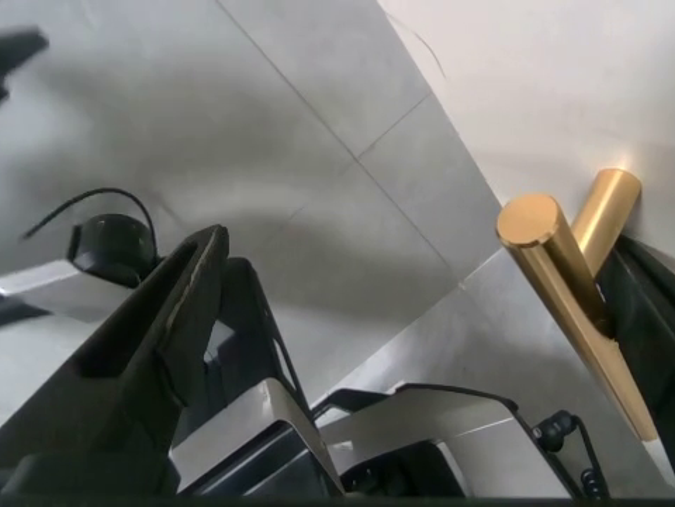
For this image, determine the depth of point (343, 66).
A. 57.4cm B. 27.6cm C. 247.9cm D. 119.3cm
A
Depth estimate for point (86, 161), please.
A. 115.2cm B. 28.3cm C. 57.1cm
C
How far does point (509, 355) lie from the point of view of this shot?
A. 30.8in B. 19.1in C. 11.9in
A
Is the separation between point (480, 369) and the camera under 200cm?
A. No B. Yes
B
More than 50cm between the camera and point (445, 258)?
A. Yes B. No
A
